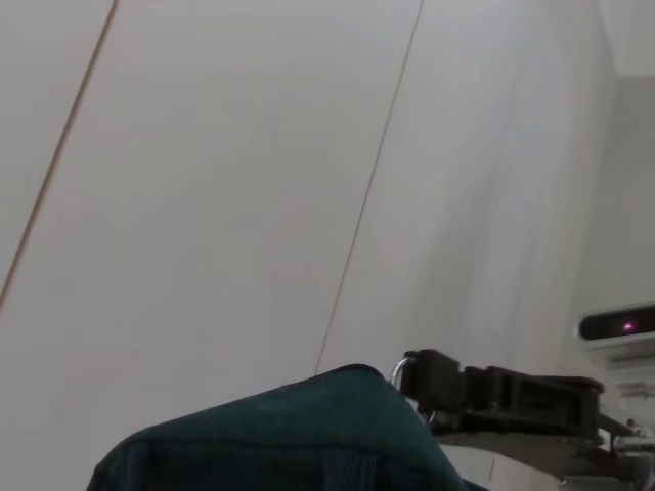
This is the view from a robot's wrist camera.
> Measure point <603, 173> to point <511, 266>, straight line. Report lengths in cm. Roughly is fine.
It comes to 67 centimeters.
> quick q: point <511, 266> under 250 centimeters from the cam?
Yes.
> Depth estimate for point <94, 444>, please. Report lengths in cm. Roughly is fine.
47 centimeters, roughly.
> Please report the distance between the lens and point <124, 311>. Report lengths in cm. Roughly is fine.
The camera is 47 centimeters from point <124, 311>.
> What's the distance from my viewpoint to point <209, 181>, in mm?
Approximately 517 millimeters.
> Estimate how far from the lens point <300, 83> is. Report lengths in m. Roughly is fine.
Its depth is about 0.59 meters.
